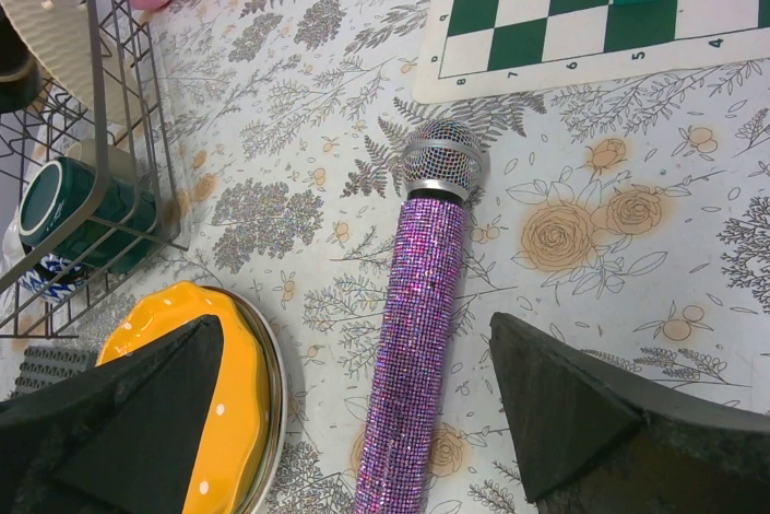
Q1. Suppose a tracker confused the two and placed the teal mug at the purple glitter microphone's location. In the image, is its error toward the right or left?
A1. Right

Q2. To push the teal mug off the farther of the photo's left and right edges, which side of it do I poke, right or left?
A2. Left

